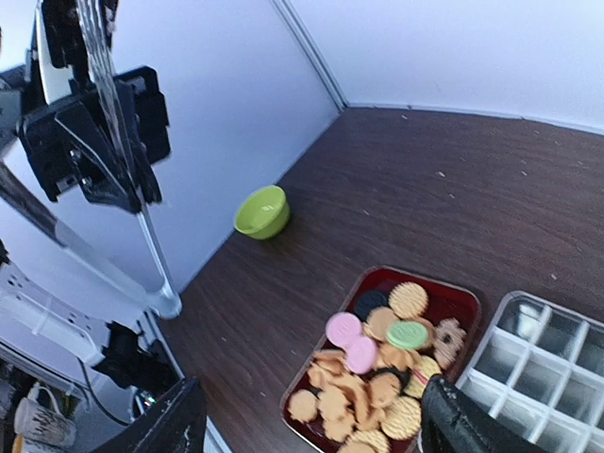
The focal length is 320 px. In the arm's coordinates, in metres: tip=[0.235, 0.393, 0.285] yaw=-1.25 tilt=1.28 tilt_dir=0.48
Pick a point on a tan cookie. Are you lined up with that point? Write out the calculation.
Tan cookie: pixel (408, 299)
Going straight down, the gripper lands at: (438, 446)
Gap right in the picture ≈ 0.000 m
Gap up in the picture ≈ 0.179 m
Picture right, in the arm's axes = (cos(yaw), sin(yaw)) = (cos(-1.25), sin(-1.25)) = (0.315, -0.949)
Picture up, in the arm's axes = (-sin(yaw), cos(yaw)) = (0.949, 0.315)
Move = gap right × picture right + gap up × picture up = 0.000 × (0.315, -0.949) + 0.179 × (0.949, 0.315) = (0.170, 0.056) m
New position = tip + move = (0.235, 0.393) + (0.170, 0.056) = (0.405, 0.449) m
Length of the move = √(0.170² + 0.056²) = 0.179 m
Lined up (within 0.02 m)? 0.179 ≥ 0.02, so no
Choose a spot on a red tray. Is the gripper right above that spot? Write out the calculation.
Red tray: pixel (451, 301)
Going straight down, the gripper lands at: (438, 446)
Gap right in the picture ≈ 0.050 m
Gap up in the picture ≈ 0.161 m
Picture right, in the arm's axes = (cos(yaw), sin(yaw)) = (cos(-1.25), sin(-1.25)) = (0.315, -0.949)
Picture up, in the arm's axes = (-sin(yaw), cos(yaw)) = (0.949, 0.315)
Move = gap right × picture right + gap up × picture up = 0.050 × (0.315, -0.949) + 0.161 × (0.949, 0.315) = (0.169, 0.003) m
New position = tip + move = (0.235, 0.393) + (0.169, 0.003) = (0.404, 0.396) m
Length of the move = √(0.169² + 0.003²) = 0.169 m
Lined up (within 0.02 m)? 0.169 ≥ 0.02, so no
